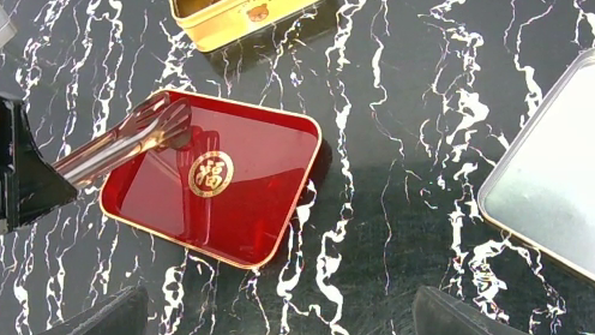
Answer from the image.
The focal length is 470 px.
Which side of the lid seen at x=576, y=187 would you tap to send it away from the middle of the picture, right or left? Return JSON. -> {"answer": "left"}
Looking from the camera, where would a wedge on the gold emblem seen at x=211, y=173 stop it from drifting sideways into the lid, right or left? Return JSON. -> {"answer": "right"}
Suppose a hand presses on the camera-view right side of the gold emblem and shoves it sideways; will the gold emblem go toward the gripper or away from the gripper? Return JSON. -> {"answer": "away from the gripper"}
